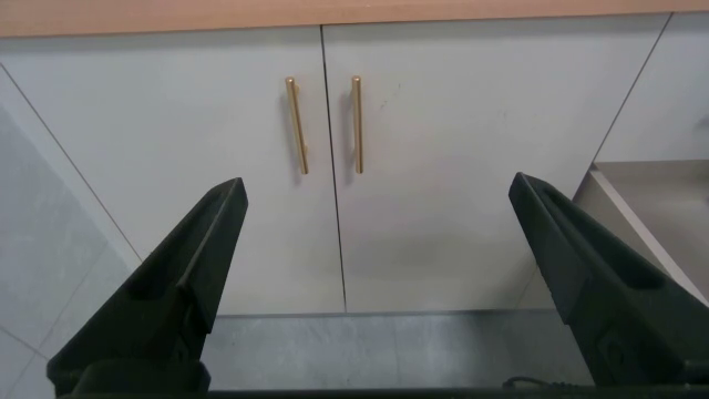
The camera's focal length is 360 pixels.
What's the distance to the spot at pixel x=219, y=150 from the camera position?
0.516 meters

Measured from the camera, is the spot at pixel x=475, y=150 farther than the spot at pixel x=331, y=54?
yes

Find which of the spot at pixel x=351, y=221 and the spot at pixel x=523, y=103 lies farther from the camera.
the spot at pixel x=351, y=221

Give the depth of the spot at pixel x=617, y=110 relative to the camera.
0.453 meters

please estimate depth for the spot at pixel x=511, y=139
0.490 meters

What is the Euclidean distance between the spot at pixel x=617, y=110 and the spot at pixel x=331, y=54?
0.368 meters

